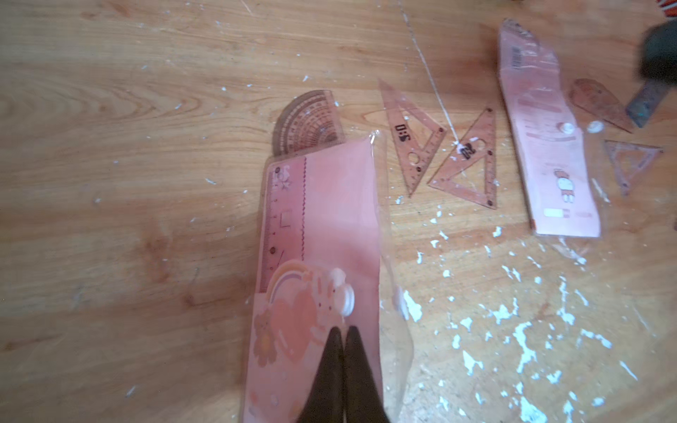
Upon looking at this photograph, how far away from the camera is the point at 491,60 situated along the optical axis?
26.5cm

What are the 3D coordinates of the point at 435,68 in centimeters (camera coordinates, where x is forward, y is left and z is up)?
(23.9, -9.5, 12.9)

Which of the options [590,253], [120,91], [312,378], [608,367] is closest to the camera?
[312,378]

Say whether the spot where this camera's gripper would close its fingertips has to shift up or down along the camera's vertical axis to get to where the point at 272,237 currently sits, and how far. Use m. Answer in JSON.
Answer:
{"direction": "up", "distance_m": 0.032}

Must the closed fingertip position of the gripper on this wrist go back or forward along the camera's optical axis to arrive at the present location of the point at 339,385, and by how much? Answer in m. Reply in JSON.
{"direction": "back", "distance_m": 0.027}

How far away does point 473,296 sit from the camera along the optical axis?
181 mm

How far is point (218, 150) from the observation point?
165 millimetres

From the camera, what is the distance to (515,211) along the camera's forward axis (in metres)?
0.214

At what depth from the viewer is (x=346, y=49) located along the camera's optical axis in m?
0.218

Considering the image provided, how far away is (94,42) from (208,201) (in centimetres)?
13.6

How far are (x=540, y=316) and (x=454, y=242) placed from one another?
8.9cm

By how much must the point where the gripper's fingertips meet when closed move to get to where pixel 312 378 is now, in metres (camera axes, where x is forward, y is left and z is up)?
(0.014, 0.014, -0.025)

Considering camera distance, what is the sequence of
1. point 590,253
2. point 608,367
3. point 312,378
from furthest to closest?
point 590,253
point 608,367
point 312,378

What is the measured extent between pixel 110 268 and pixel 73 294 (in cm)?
1.9

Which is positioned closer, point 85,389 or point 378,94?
point 85,389

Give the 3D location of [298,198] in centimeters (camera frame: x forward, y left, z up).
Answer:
(14.5, 2.6, 0.4)

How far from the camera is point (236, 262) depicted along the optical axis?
0.149 metres

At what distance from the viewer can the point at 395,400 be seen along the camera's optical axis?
14.9cm

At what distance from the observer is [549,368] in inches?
7.04

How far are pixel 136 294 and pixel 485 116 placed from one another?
12.16 inches

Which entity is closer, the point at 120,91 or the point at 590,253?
the point at 120,91

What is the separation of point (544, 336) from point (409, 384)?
120mm

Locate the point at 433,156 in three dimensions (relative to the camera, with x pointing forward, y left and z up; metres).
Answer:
(0.208, -0.080, 0.040)

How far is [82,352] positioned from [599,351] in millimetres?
353

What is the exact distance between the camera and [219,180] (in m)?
0.160

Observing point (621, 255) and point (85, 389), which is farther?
point (621, 255)

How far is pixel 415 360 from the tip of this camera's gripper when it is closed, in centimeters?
9.2
